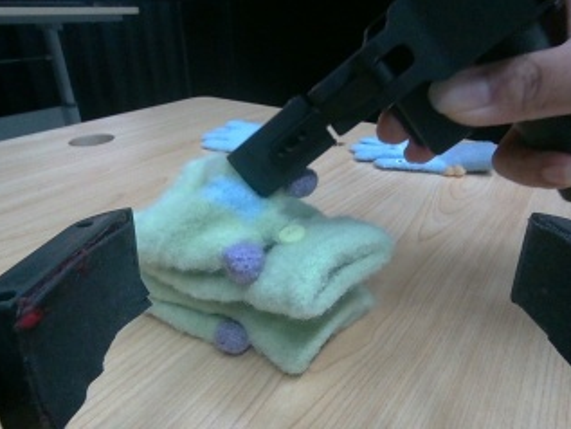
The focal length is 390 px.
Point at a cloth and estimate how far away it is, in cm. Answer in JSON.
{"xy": [251, 262], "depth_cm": 14.5}
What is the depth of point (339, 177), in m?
0.35
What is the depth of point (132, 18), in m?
1.58
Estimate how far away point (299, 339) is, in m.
0.16
